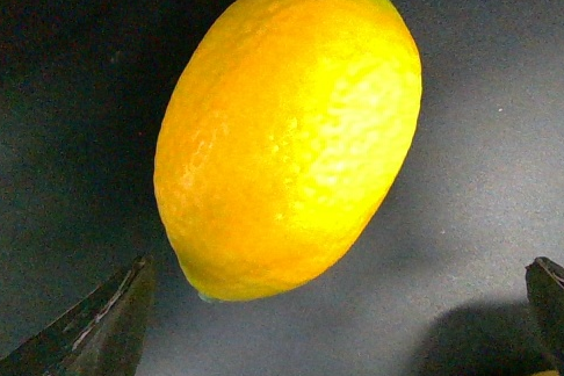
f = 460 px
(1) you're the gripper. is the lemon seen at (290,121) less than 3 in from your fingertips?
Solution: Yes
